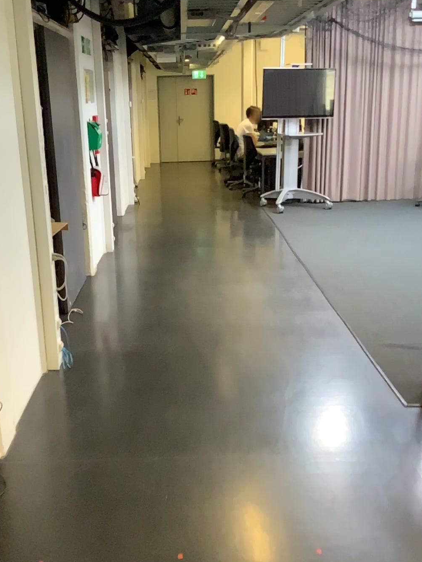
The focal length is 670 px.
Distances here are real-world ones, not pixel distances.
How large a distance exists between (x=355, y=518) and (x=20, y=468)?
1.44 meters

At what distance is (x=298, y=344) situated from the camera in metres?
4.39

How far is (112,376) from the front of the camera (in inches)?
155

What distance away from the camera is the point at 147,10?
11.3 ft

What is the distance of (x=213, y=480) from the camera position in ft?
9.38

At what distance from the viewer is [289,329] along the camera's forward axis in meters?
4.68

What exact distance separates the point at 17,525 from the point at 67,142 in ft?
10.1

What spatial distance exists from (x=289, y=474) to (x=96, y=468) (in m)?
0.85

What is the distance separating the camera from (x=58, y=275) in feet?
14.0

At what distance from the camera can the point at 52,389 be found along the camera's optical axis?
3.74m

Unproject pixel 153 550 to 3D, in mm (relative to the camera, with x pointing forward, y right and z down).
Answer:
(2418, -209, 977)

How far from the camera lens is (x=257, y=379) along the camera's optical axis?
3.88 m

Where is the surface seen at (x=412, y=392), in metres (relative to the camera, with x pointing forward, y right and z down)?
(3.73, 1.11, 0.61)

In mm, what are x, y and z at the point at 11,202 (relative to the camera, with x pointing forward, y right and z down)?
(3350, -1006, -393)

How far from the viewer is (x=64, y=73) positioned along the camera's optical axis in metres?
4.80
